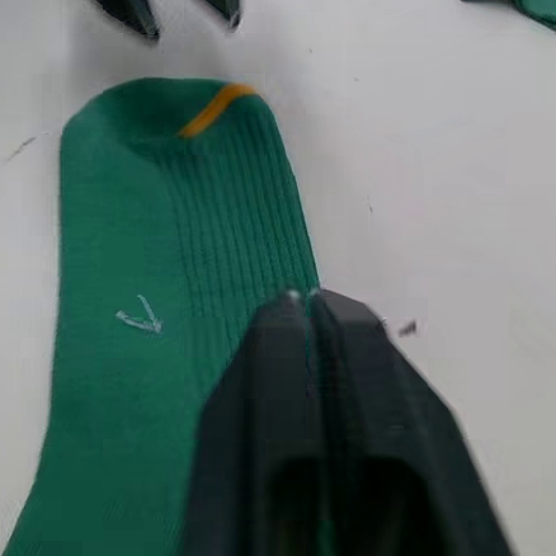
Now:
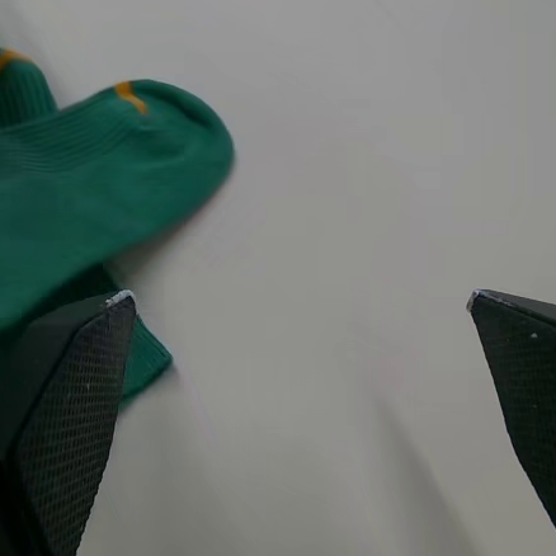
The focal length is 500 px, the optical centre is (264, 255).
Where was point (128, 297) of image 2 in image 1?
on the gripper
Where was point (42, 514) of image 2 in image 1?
on the gripper
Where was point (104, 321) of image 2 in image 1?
on the gripper
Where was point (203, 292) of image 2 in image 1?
[476, 417]
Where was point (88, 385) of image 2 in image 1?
on the gripper
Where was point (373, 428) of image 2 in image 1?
out of view
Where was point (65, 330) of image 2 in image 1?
on the gripper
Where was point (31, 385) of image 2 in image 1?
on the gripper
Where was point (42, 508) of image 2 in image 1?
on the gripper
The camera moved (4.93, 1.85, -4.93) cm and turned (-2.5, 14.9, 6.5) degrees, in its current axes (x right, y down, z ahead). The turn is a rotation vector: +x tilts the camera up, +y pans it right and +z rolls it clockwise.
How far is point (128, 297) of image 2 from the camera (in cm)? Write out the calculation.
In image 1: it moves with the camera, so can't triangulate
Estimated depth ≈ 10.0 cm
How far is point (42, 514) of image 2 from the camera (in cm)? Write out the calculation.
In image 1: it moves with the camera, so can't triangulate
Estimated depth ≈ 6.0 cm
